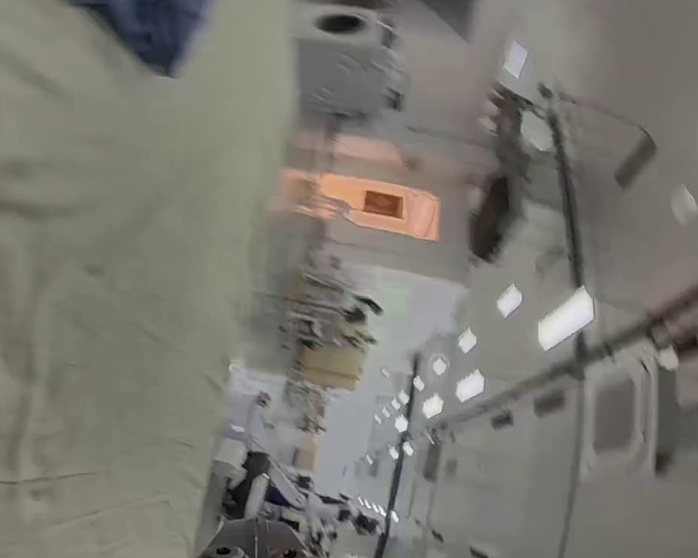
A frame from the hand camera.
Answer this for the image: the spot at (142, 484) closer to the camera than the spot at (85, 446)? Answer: no
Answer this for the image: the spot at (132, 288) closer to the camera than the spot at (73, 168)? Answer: no
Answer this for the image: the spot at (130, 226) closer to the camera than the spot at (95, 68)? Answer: no
